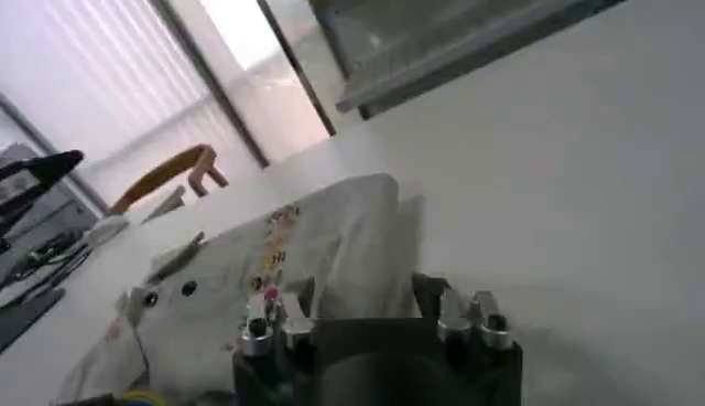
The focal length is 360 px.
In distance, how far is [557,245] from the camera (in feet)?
0.759

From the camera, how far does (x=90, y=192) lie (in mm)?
2224

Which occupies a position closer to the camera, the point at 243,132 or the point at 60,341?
the point at 60,341

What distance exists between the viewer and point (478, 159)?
0.366 metres

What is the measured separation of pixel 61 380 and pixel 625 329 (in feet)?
1.665

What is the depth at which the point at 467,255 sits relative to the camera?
0.861 feet

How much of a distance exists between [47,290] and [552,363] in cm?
92.2

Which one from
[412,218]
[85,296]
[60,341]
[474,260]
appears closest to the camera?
[474,260]

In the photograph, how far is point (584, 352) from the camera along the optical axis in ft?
0.546

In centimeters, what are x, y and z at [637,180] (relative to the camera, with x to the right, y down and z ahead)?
(19.4, -1.9, 24.4)

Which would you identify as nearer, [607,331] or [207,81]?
[607,331]

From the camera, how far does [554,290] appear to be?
205 mm

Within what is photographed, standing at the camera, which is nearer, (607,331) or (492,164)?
(607,331)

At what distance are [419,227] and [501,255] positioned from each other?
0.278ft

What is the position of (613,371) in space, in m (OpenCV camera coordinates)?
(0.112, 0.071, 0.154)

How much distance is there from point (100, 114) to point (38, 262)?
53.75 inches

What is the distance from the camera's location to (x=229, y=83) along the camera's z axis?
176.6cm

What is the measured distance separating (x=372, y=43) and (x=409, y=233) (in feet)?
3.970

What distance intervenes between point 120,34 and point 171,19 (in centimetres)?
29.7

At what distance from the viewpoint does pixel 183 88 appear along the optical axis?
1.824 m

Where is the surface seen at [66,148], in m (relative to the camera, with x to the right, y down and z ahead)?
(-1.697, -0.350, 2.085)

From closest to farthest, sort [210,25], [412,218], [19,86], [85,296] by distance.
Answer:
[412,218], [85,296], [210,25], [19,86]

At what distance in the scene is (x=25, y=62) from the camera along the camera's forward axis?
6.092ft
